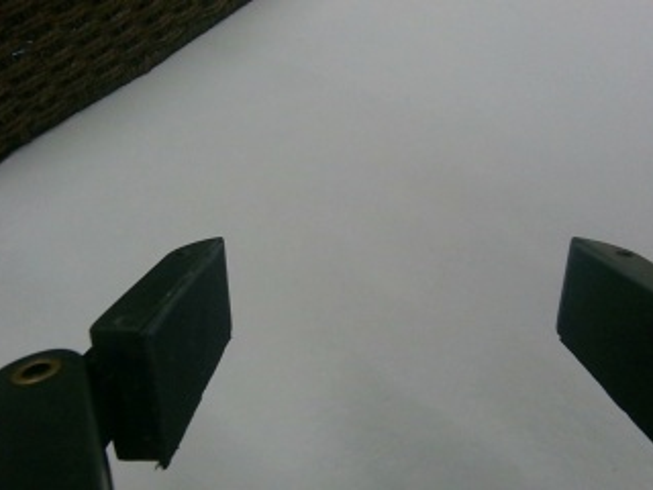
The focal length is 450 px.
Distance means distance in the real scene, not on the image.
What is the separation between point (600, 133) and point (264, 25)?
0.267m

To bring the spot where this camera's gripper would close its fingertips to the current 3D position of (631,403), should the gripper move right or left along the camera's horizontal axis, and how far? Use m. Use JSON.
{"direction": "right", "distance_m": 0.040}

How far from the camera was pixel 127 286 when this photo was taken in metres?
0.236

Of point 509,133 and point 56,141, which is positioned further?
point 56,141

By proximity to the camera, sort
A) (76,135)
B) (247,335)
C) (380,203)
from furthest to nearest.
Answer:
1. (76,135)
2. (380,203)
3. (247,335)

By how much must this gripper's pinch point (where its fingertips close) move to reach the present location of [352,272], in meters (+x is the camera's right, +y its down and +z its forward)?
(-0.003, 0.007, 0.101)

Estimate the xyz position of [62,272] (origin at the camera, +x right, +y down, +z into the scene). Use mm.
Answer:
(-144, 15, 251)

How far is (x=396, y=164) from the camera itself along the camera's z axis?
0.813ft

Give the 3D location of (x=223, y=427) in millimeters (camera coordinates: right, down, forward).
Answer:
(-42, 74, 183)

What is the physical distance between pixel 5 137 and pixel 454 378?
0.329 metres

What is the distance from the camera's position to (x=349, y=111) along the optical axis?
282 millimetres

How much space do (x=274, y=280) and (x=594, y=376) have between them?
15.5 centimetres

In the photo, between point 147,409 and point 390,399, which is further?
point 390,399

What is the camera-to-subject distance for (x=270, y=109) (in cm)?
30.0

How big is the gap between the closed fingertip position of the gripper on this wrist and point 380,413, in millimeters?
86

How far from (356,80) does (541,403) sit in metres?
0.228

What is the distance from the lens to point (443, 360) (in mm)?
180

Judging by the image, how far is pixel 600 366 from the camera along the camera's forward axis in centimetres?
8.4

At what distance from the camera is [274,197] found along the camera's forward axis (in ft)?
0.826

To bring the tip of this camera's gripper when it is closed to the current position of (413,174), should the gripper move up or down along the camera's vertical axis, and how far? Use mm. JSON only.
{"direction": "up", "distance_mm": 45}

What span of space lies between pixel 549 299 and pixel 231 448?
145 mm

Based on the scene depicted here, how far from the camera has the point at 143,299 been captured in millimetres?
75

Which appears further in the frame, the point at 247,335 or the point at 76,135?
the point at 76,135

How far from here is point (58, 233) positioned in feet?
0.882

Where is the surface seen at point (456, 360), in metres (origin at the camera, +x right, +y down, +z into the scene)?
(0.053, 0.047, 0.179)

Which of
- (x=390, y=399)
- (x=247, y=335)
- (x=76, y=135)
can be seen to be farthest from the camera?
(x=76, y=135)

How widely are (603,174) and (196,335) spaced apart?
21.7 centimetres
